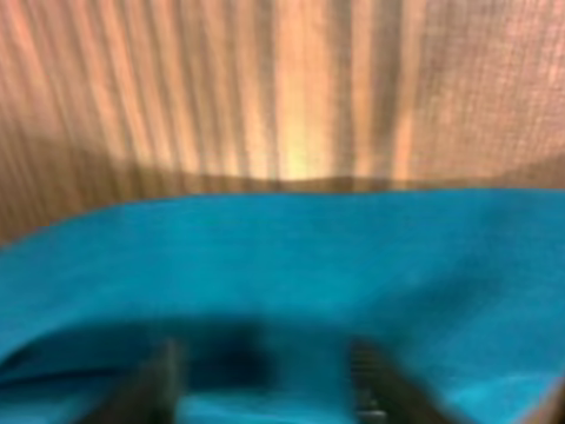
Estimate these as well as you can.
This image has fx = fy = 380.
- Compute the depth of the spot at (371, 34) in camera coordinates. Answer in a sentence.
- The spot at (371, 34) appears at a camera distance of 10.9 cm.
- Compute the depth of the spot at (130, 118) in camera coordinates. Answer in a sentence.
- The spot at (130, 118) appears at a camera distance of 11.7 cm.
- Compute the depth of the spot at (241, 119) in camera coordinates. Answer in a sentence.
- The spot at (241, 119) appears at a camera distance of 11.9 cm.
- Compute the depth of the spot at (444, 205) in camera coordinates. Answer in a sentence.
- The spot at (444, 205) appears at a camera distance of 13.0 cm.
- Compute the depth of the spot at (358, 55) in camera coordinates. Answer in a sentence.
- The spot at (358, 55) appears at a camera distance of 11.1 cm.
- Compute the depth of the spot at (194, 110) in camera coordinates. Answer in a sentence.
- The spot at (194, 110) appears at a camera distance of 11.7 cm.
